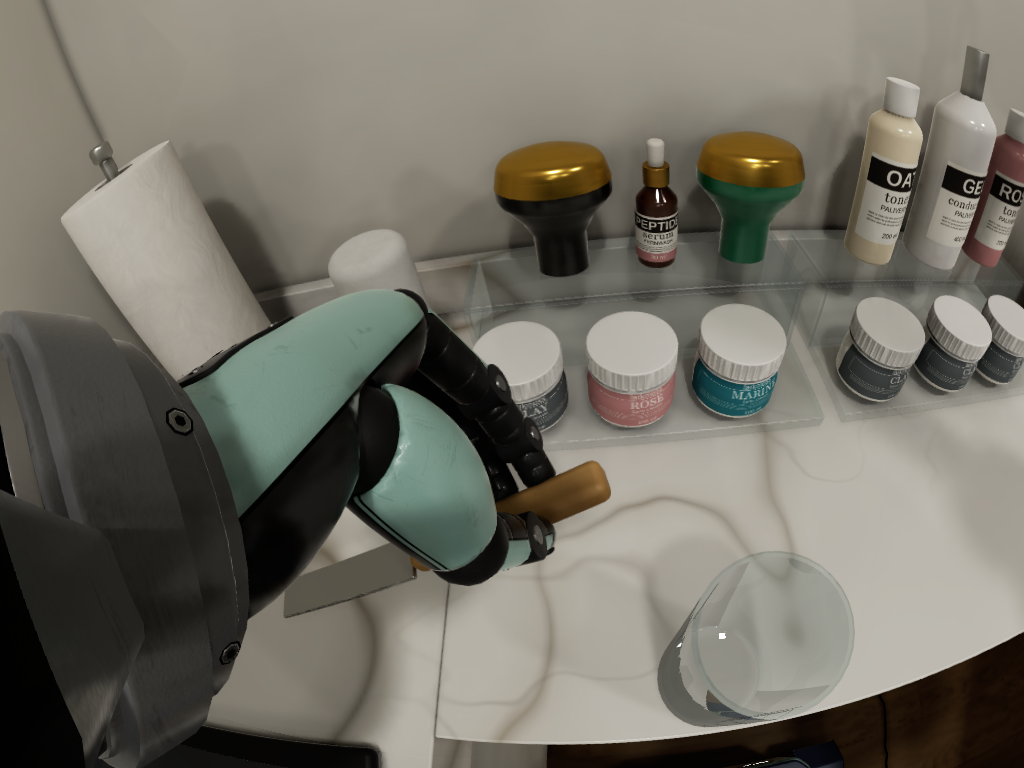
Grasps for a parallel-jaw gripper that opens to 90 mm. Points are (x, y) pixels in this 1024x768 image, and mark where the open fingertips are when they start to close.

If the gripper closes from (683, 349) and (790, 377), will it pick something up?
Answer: Yes

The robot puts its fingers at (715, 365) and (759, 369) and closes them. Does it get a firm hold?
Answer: No

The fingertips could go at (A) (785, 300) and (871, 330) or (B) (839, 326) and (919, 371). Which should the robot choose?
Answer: B

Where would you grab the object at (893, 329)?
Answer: [[836, 326], [920, 375]]

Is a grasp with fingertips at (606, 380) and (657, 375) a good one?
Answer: No

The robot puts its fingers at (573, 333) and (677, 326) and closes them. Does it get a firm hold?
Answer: No

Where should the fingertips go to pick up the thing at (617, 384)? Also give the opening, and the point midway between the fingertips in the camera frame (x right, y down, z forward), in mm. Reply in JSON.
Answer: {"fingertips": [[574, 370], [688, 372]], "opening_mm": 88, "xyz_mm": [90, -10, 354]}

